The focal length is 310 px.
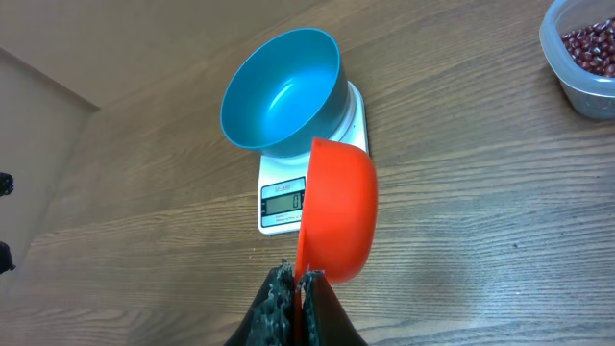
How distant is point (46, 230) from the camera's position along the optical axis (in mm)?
750

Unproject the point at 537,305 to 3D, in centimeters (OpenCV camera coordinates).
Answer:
(18.5, 10.6, 24.6)

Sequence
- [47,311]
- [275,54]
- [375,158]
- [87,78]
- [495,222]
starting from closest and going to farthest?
1. [495,222]
2. [375,158]
3. [275,54]
4. [47,311]
5. [87,78]

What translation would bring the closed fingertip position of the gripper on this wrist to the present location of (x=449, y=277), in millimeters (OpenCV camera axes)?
(132, 62, 190)

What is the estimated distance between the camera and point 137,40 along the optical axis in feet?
2.250

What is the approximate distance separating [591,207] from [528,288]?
8.5cm

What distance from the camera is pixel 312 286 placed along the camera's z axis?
7.9cm

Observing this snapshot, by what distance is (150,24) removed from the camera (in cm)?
64.6

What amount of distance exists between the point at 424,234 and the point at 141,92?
79.0 centimetres

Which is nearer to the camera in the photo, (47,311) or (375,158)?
(375,158)

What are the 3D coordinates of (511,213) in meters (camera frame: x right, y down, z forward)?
(0.187, 0.038, 0.281)

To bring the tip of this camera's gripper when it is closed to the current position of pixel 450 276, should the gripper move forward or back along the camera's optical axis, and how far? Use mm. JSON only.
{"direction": "forward", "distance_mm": 190}

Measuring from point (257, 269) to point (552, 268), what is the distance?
0.987 ft

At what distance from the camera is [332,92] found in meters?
0.317

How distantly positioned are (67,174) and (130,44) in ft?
1.336

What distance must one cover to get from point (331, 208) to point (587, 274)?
0.255m

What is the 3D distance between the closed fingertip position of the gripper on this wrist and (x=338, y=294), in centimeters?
25.4

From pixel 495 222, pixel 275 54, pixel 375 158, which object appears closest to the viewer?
pixel 495 222

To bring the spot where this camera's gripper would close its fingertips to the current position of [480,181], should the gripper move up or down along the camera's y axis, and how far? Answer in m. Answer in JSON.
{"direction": "up", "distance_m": 0.025}

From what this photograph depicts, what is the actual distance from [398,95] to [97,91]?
0.823 meters

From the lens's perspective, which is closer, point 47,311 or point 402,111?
point 402,111

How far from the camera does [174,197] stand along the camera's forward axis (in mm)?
544

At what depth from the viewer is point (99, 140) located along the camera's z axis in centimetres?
82.0

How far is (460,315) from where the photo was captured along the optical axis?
26.8cm

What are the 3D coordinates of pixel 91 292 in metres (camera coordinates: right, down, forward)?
(-0.378, 0.215, 0.548)

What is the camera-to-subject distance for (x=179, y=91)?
2.313 feet

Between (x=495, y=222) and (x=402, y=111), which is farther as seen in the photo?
(x=402, y=111)
